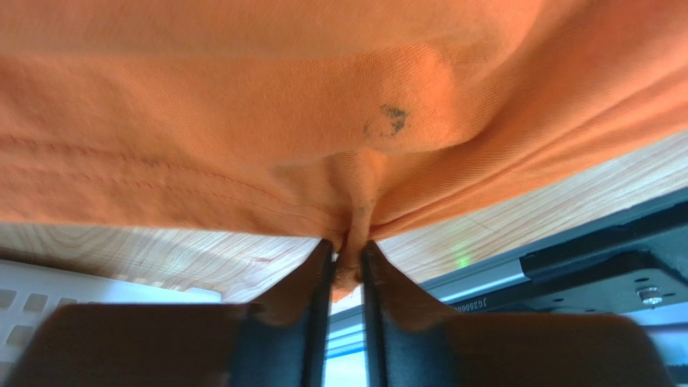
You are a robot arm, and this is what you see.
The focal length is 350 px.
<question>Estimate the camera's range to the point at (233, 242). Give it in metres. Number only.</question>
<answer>0.153</answer>
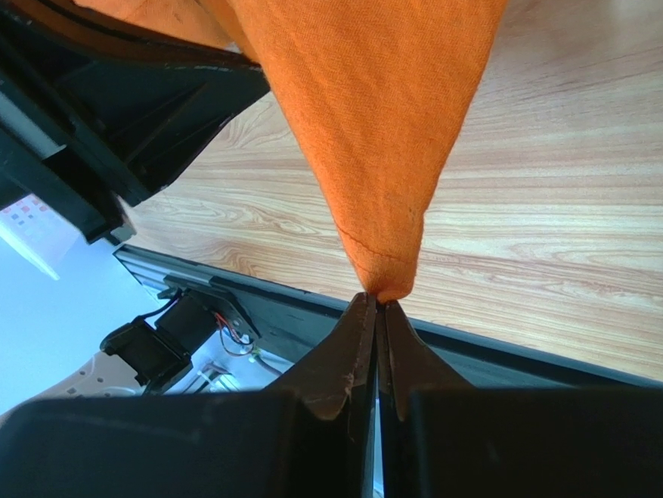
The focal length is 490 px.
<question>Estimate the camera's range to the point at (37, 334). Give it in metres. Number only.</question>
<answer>0.814</answer>
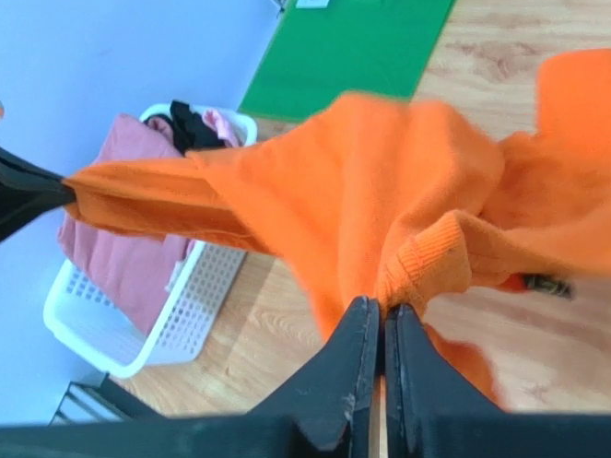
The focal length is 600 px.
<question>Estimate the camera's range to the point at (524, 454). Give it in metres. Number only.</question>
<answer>0.031</answer>
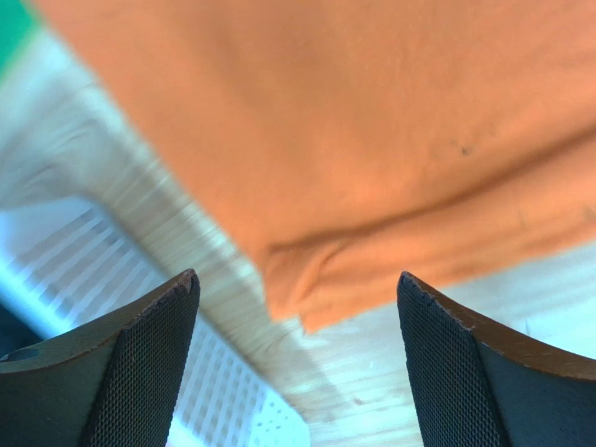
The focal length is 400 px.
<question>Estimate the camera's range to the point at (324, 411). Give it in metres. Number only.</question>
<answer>0.348</answer>
